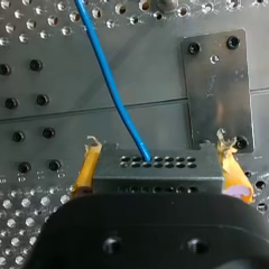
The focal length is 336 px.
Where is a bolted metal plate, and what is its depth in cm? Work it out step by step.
Pixel: (217, 91)
Opposite edges: (187, 95), (249, 90)
Size in pixels = √((249 − 187)² + (95 − 90)²) = 62 px
Real size ≈ 5.2 cm
Depth = focal length × real size / size in pixels = 336 × 5.2 / 62 = 28.2 cm
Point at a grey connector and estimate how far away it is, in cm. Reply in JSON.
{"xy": [156, 178], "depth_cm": 10.6}
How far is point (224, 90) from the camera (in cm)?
28.9
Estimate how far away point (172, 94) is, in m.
0.296
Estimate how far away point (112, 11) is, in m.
0.288
